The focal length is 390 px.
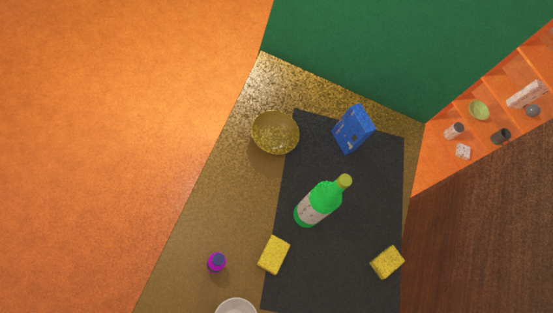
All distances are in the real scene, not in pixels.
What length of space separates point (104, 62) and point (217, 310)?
1.670 metres

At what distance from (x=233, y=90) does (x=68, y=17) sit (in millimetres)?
995

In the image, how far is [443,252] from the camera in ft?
4.712

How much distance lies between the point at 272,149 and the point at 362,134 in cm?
27.2

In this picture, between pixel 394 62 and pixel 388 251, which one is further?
pixel 394 62

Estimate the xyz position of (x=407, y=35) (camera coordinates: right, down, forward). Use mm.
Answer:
(371, -344, 1119)

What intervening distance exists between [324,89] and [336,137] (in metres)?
0.187

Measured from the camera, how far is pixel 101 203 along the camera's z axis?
184.3 cm

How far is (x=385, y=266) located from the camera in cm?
110.8

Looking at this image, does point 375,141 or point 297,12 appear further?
point 375,141

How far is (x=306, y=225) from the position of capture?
111.5 centimetres

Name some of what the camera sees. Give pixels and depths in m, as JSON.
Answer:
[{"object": "bowl", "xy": [275, 132], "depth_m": 1.227}, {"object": "bottle", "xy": [216, 263], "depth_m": 0.941}, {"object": "sponge", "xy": [387, 262], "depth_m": 1.114}, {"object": "box", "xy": [353, 128], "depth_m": 1.164}]

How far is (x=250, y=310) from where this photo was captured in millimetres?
989

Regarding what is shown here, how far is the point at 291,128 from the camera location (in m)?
1.227

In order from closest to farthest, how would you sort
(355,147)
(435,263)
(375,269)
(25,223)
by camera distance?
(375,269), (355,147), (435,263), (25,223)

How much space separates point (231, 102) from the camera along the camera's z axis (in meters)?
2.218

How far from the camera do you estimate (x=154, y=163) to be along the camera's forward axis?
1977 mm

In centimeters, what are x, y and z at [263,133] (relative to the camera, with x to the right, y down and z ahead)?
(-4.1, -7.1, 121.5)
